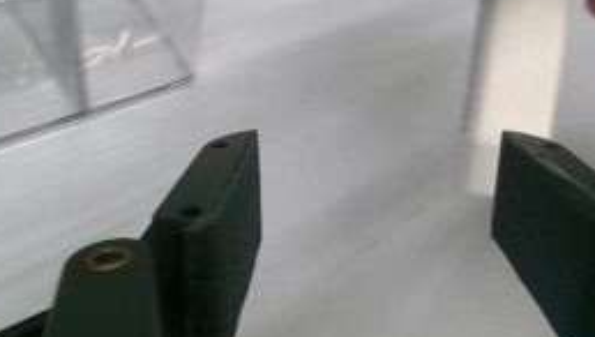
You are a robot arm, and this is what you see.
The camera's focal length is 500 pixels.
is the tube @ 517,63 closer than 10 inches to the camera yes
Compared with the organizer @ 19,28, is the surface at 229,28 farther from the camera? yes
Where along the depth axis is the surface at 261,301, counting from the camera? A rough figure will do. Looks like 6 inches.
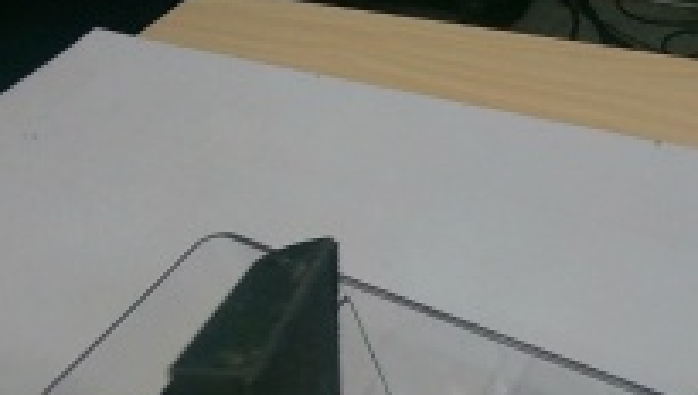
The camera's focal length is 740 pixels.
is the surface at 11,171 closer than 7.4 inches to the camera no
Compared with the surface at 658,243, is the surface at 461,134 farther from the camera? yes
Where along the depth axis is the surface at 165,229, counting from the camera? A rough figure will do. Looks like 14 inches.
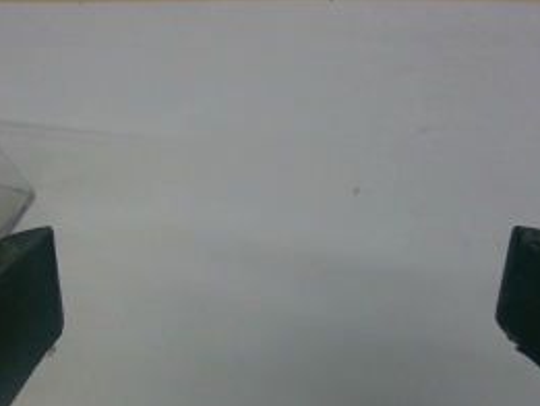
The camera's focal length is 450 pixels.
is the surface at 365,56 closer than 21 inches to the camera yes
Compared with the surface at 439,164, is the surface at 282,398 farther from the camera? no
Where along the depth axis is the surface at 317,25, counting from the camera? A rough figure will do. Looks like 12 inches.
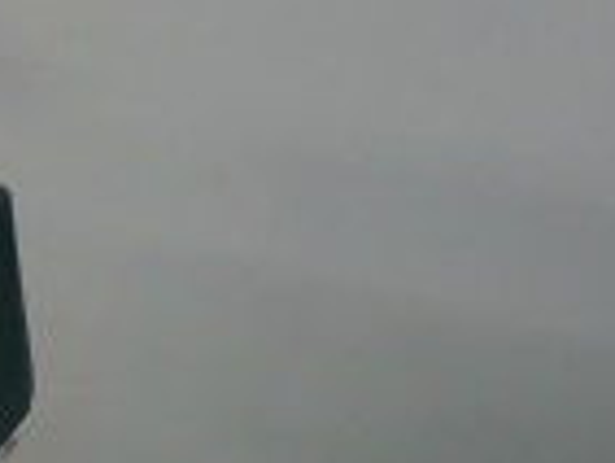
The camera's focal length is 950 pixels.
is the surface at 455,294 closer than 3.2 inches to the camera no
Compared with the surface at 499,342, is the surface at 37,294 farther from the camera? yes
Where along the depth axis is the surface at 368,321, counting from the camera? A rough figure will do. Looks like 6 inches.
